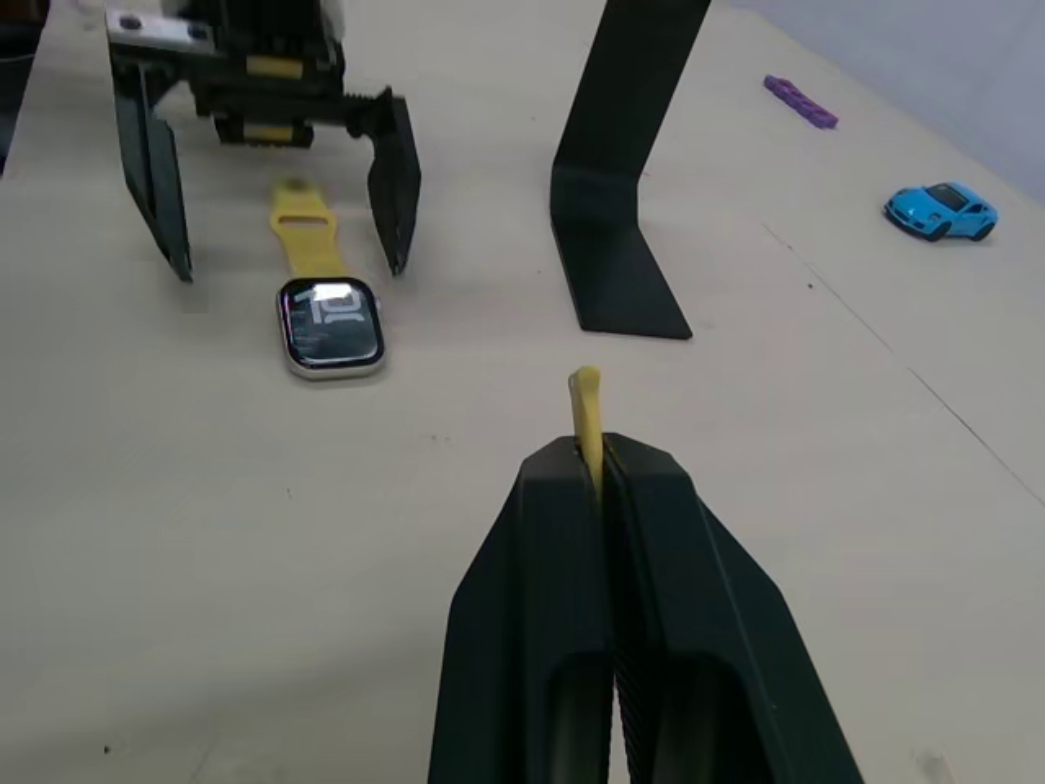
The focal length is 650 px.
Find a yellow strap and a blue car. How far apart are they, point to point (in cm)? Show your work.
Yellow strap: at (302, 221), depth ≈ 27.8 cm
Blue car: at (941, 211), depth ≈ 45.9 cm
Offset in the image plane ≈ 40.1 cm
Depth offset = 45.9 − 27.8 = 18.1 cm
Total distance = √(offset in the image plane² + depth offset²) = √(40.1² + 18.1²) = 44.0 cm
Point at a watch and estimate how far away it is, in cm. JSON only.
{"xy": [329, 309], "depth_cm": 22.9}
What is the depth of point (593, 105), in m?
0.321
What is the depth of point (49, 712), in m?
0.138
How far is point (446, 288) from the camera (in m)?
0.277
